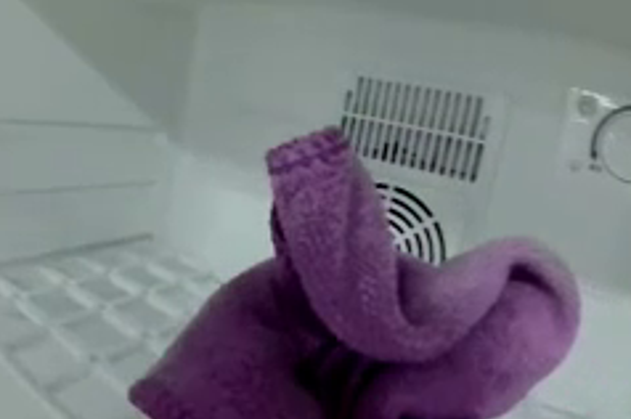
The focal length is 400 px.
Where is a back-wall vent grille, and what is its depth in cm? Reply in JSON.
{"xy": [399, 125], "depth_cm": 22.1}
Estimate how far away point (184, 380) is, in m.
0.08
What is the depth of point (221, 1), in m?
0.23
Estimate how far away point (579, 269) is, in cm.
18.6
